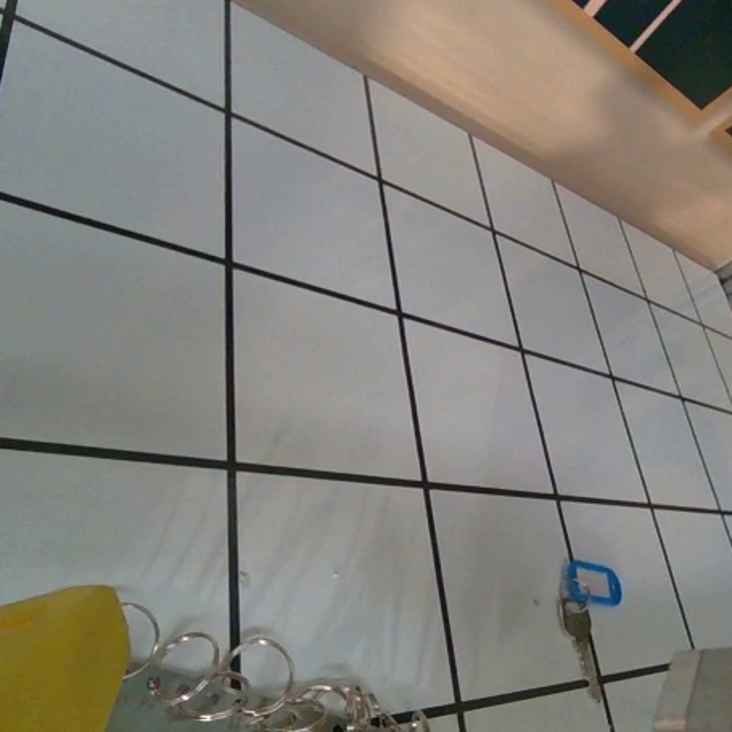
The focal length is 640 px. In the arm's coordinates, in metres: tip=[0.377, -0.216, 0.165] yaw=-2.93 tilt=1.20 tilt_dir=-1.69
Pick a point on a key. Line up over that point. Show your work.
Key: at (575, 616)
Going straight down, the gripper lands at: (113, 727)
Gap right in the image ≈ 0.217 m
Gap up in the image ≈ 0.070 m
Image right, in the arm's axes = (cos(yaw), sin(yaw)) = (cos(-2.93), sin(-2.93)) = (-0.978, -0.210)
Image up, in the arm's axes = (-sin(yaw), cos(yaw)) = (0.210, -0.978)
Move = gap right × image right + gap up × image up = 0.217 × (-0.978, -0.210) + 0.070 × (0.210, -0.978) = (-0.198, -0.114) m
Target = tip + move = (0.377, -0.216) + (-0.198, -0.114) = (0.179, -0.330) m
Length of the move = √((-0.198)² + (-0.114)²) = 0.228 m
Already lined up (within 0.02 m)? 0.228 ≥ 0.02, so no
